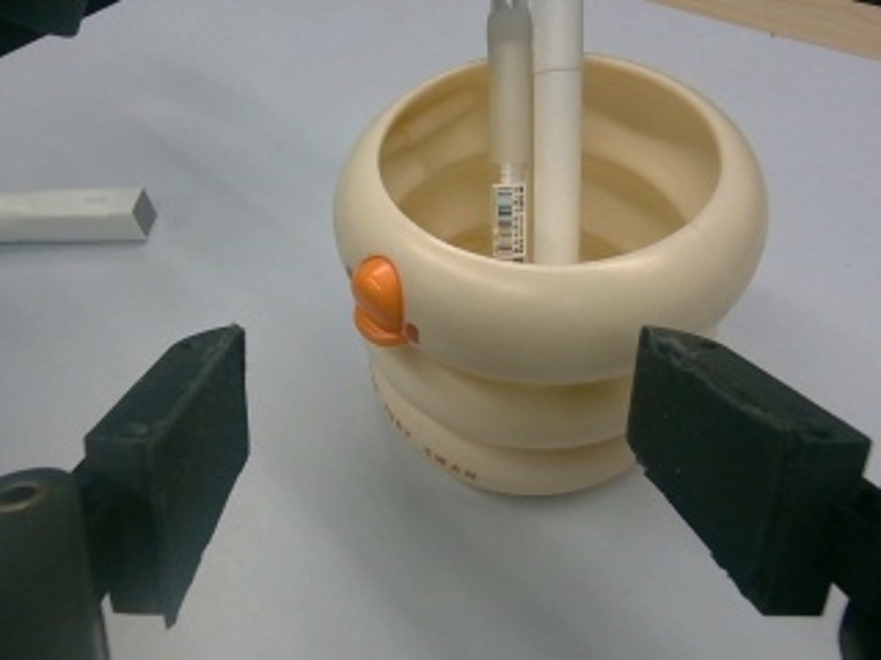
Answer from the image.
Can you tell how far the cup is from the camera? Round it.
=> The camera is 0.12 meters from the cup.
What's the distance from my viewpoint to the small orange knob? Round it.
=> Maybe 0.13 meters.
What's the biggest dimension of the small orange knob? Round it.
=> Roughly 0.02 meters at its longest.
